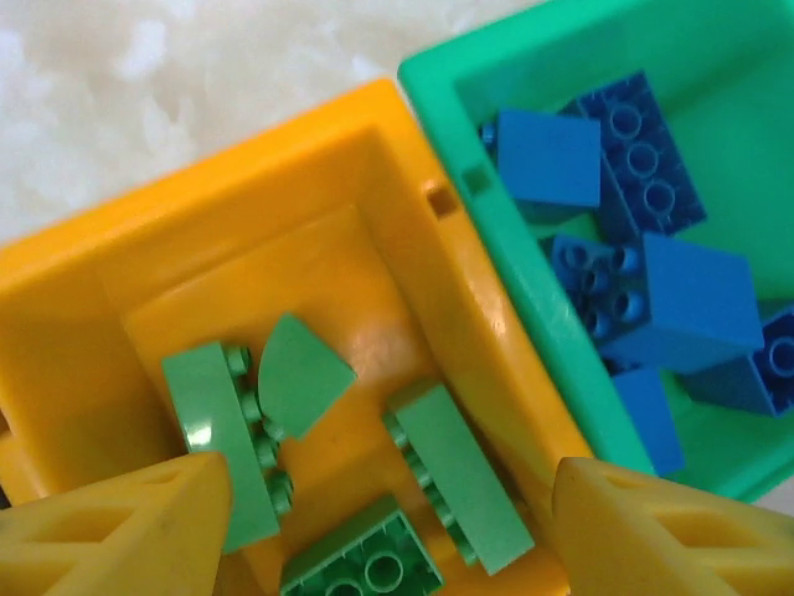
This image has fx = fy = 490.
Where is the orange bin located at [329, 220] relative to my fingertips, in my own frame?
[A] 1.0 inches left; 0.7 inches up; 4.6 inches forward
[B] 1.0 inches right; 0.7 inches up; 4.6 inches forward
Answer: [A]
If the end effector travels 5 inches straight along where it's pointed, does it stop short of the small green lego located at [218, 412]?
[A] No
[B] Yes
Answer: [A]
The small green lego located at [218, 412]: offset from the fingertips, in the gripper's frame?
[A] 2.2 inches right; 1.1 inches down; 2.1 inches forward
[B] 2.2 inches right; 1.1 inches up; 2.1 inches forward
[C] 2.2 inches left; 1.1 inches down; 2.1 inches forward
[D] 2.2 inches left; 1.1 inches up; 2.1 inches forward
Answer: [C]
